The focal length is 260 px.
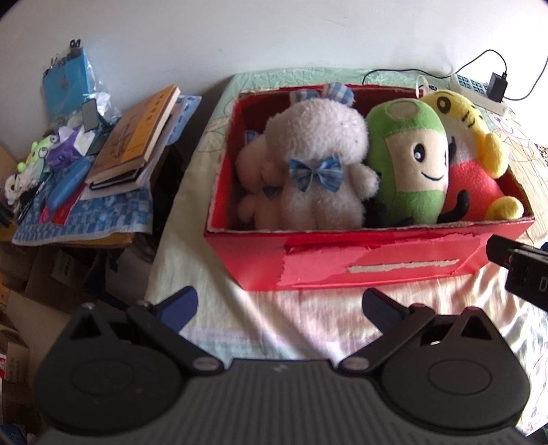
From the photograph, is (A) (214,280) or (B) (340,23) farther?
(B) (340,23)

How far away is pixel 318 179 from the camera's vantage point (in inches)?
7.44

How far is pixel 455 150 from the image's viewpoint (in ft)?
0.646

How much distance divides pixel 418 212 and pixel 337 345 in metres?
0.158

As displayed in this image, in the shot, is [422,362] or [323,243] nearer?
[422,362]

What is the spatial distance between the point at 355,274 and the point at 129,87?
0.802 m

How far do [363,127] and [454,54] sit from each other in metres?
0.621

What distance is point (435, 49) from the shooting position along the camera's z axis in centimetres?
45.0

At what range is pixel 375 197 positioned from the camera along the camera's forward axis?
194mm

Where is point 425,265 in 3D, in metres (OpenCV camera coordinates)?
(0.141, 0.037, 0.222)

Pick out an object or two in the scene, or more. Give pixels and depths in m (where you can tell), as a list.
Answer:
- blue bow [330, 176]: 0.186 m
- charger [497, 88]
- red cardboard box [343, 260]: 0.202 m
- side table [86, 219]: 0.400 m

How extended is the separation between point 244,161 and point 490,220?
0.783ft

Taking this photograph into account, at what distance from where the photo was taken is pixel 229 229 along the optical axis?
22.2 centimetres

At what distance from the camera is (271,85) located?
1.719ft

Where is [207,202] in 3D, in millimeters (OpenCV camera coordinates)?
(-109, -38, 361)

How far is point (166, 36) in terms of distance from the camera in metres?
0.473

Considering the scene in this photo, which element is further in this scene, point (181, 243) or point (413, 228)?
point (181, 243)

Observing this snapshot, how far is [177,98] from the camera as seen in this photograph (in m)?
0.568
